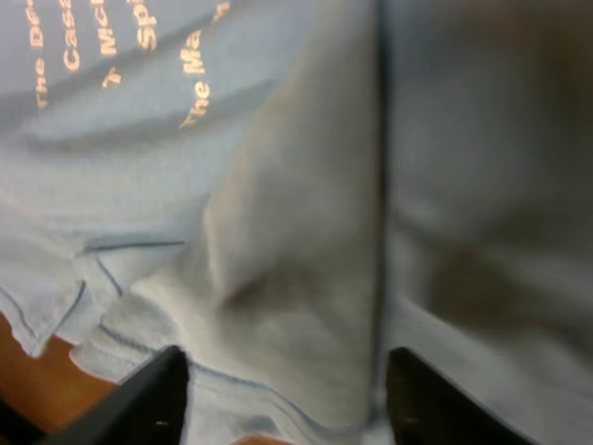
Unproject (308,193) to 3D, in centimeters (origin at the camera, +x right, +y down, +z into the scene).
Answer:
(0.3, -0.9, 11.9)

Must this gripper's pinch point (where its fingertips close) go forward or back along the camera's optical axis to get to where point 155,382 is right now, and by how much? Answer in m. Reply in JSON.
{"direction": "back", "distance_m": 0.020}

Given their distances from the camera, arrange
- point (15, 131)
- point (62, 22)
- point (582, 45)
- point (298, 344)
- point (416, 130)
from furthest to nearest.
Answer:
point (15, 131) → point (62, 22) → point (298, 344) → point (416, 130) → point (582, 45)

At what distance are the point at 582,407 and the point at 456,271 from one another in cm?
5.6

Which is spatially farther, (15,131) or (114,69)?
(15,131)

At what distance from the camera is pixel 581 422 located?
0.409 feet

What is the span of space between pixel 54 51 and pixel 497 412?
0.719ft

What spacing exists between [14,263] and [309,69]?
0.700 feet

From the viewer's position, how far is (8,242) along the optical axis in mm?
219

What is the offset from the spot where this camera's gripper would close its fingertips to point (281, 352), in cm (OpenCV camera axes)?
(-0.3, 1.0, 4.2)

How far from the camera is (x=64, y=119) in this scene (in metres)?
0.17

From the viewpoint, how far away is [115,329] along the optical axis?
0.603ft

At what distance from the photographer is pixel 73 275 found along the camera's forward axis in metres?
0.20

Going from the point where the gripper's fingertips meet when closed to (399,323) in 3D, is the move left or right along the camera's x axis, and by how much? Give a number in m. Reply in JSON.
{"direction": "right", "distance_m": 0.037}

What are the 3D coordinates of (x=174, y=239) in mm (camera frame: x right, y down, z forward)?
(-49, 7, 160)

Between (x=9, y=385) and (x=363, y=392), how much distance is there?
0.34 m

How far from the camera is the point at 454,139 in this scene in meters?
0.11

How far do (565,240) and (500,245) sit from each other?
0.01 meters

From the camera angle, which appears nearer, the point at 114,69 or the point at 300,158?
the point at 300,158

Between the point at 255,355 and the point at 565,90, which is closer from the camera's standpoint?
the point at 565,90

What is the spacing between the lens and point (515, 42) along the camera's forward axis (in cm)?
9.8

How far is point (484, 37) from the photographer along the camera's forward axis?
0.10 metres

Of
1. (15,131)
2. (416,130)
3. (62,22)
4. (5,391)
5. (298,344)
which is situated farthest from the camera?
(5,391)

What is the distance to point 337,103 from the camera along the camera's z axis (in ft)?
0.36

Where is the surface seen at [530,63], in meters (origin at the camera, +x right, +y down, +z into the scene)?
(0.057, -0.039, 0.098)

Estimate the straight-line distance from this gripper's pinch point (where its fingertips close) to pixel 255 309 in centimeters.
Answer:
4.1

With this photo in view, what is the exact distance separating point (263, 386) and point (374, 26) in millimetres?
121
